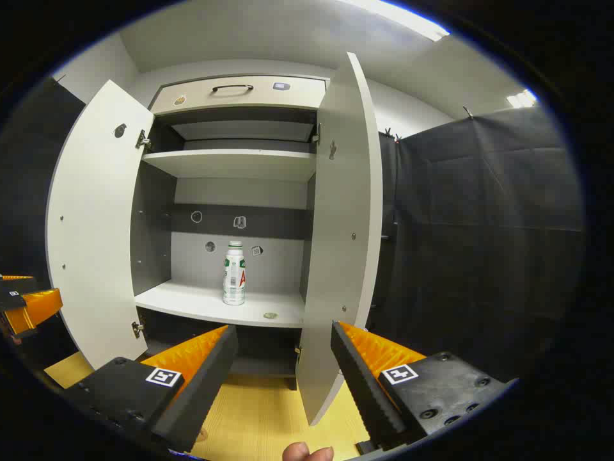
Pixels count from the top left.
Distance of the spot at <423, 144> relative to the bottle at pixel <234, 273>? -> 126.9 centimetres
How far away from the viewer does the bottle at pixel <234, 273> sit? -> 52.8 centimetres
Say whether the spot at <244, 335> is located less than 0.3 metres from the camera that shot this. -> no
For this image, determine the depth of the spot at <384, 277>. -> 115.7 centimetres
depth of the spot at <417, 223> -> 102.7 centimetres
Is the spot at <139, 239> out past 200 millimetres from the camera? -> yes
